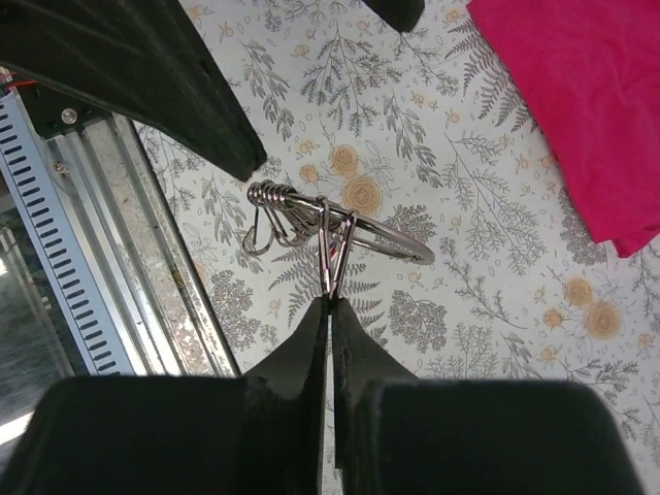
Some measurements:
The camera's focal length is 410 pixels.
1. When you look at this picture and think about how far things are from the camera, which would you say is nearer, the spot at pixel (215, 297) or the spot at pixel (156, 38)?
spot at pixel (156, 38)
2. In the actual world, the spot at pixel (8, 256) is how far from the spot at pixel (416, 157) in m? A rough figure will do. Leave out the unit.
0.42
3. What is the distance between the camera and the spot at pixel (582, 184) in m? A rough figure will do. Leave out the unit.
0.41
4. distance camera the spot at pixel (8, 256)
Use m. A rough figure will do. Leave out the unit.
0.39
